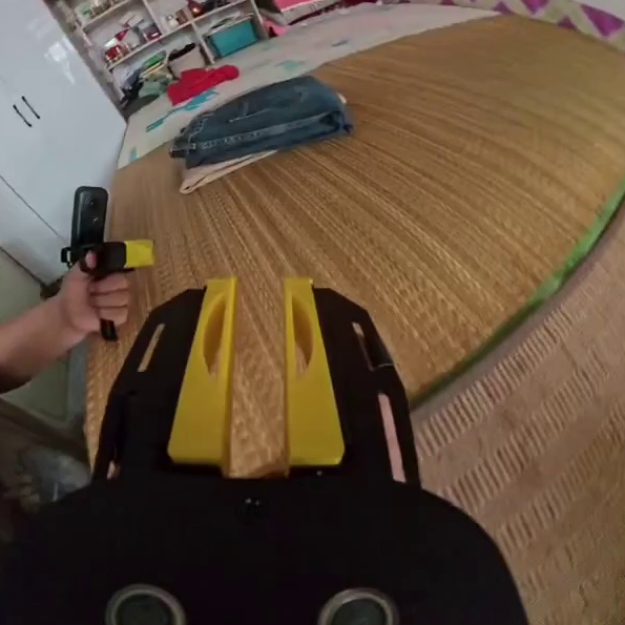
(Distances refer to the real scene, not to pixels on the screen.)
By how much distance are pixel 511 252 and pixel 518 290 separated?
0.179ft

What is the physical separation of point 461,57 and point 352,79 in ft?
1.18

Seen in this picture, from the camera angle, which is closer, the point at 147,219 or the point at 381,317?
the point at 381,317

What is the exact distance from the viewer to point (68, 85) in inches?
39.22

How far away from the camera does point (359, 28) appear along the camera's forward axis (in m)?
1.08

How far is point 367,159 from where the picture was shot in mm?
473

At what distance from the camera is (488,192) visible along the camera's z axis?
14.67 inches

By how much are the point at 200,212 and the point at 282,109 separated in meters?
0.27

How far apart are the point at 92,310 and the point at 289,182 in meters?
0.38

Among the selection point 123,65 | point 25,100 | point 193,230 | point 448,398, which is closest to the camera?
point 448,398

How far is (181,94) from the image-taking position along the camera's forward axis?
3.783ft

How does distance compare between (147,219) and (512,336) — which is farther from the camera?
(147,219)

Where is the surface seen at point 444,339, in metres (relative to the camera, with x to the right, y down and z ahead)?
(0.135, 0.029, 0.294)

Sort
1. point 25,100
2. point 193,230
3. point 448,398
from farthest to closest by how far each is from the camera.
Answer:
1. point 25,100
2. point 193,230
3. point 448,398

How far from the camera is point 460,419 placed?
9.95 inches

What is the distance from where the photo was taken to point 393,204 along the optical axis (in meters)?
0.40

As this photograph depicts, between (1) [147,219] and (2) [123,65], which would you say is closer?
(1) [147,219]

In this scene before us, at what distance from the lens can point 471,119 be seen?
1.538 ft

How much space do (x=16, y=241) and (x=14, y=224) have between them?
138 mm

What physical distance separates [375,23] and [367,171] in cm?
140.3

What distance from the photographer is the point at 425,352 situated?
0.963ft

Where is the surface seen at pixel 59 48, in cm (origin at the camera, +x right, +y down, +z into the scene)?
(-133.1, -143.0, 81.8)

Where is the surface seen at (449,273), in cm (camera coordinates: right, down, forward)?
(15.9, -4.2, 33.0)
